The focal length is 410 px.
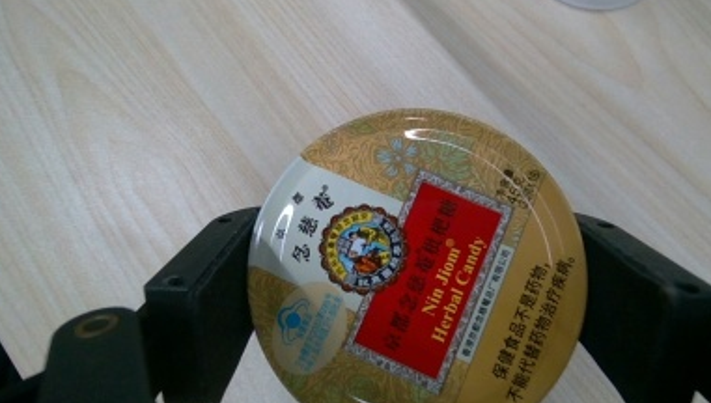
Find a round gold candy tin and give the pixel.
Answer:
(417, 278)

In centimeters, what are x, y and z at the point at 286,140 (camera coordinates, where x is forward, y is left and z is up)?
(15.1, 2.5, 2.2)

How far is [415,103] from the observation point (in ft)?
0.496

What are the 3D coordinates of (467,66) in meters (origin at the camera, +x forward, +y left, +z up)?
(0.153, -0.043, 0.051)

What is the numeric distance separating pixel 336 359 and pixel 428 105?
0.354 ft

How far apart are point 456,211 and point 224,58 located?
4.91 inches

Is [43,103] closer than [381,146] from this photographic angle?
No

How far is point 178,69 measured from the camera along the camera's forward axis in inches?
6.21

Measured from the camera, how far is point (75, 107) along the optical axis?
0.157 metres

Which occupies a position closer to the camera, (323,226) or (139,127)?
(323,226)

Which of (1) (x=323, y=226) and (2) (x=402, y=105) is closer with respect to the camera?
(1) (x=323, y=226)

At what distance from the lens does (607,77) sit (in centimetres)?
15.0

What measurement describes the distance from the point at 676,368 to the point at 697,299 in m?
0.012

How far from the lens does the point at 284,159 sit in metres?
0.150

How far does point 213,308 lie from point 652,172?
15.4 centimetres

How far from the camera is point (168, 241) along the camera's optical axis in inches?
5.79

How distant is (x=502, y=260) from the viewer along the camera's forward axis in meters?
0.068

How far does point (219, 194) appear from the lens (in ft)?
0.488
